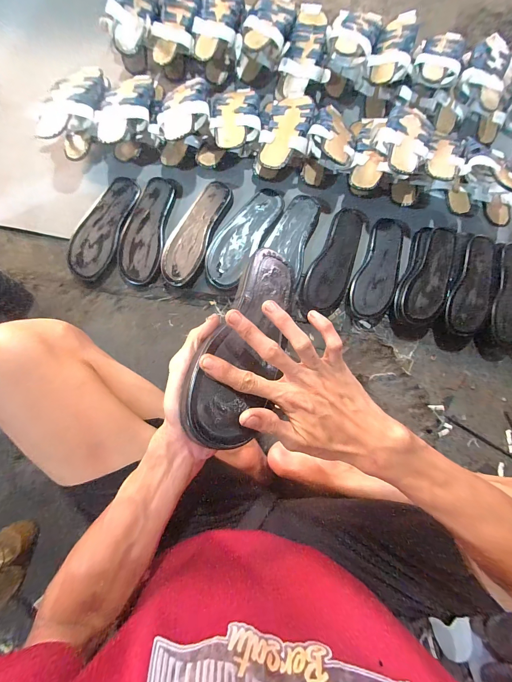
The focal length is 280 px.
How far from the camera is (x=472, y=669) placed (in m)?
0.576

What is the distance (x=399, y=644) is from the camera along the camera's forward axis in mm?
241

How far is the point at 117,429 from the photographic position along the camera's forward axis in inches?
13.06

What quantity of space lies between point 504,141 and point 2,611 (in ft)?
5.047

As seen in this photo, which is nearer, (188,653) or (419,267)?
(188,653)

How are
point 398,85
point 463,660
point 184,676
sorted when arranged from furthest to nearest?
point 398,85
point 463,660
point 184,676

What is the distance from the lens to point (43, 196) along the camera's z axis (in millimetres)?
651

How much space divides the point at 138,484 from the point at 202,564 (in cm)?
13.7

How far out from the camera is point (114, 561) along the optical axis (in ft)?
0.911

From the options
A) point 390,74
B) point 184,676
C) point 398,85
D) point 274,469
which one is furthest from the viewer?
point 398,85

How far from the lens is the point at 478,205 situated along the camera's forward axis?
27.63 inches

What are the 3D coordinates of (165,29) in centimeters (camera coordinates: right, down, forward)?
(-21.3, -73.0, 64.8)

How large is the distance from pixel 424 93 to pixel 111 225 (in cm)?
86.4

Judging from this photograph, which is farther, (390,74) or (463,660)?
(390,74)

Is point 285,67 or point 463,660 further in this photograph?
point 285,67

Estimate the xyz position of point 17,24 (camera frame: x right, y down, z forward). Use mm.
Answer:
(-567, -751, 656)

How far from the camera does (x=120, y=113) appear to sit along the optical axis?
599mm

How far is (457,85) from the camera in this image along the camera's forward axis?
0.719m

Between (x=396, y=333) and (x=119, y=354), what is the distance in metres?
0.642

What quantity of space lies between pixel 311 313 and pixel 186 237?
461mm

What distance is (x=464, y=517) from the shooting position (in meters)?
0.258

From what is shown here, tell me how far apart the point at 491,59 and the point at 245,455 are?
1.098 meters

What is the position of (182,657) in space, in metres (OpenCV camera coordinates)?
(-0.057, 0.247, 0.216)
